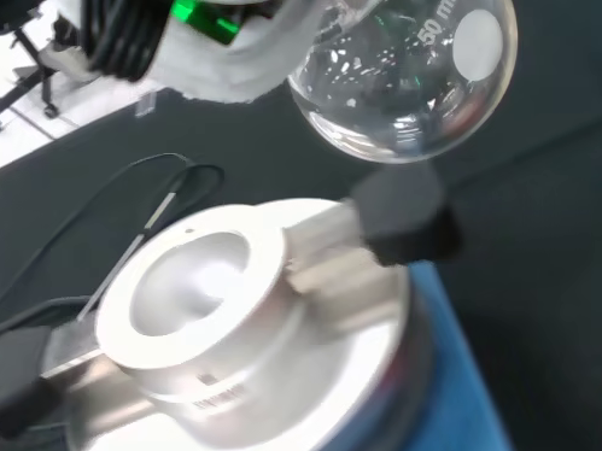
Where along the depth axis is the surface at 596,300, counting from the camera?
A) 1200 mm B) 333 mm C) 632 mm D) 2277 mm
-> B
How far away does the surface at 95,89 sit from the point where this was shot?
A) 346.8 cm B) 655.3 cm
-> A
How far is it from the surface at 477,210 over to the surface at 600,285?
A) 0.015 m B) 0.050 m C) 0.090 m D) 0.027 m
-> C
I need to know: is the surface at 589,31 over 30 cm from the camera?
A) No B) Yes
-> B
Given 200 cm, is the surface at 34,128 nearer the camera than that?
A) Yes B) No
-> B
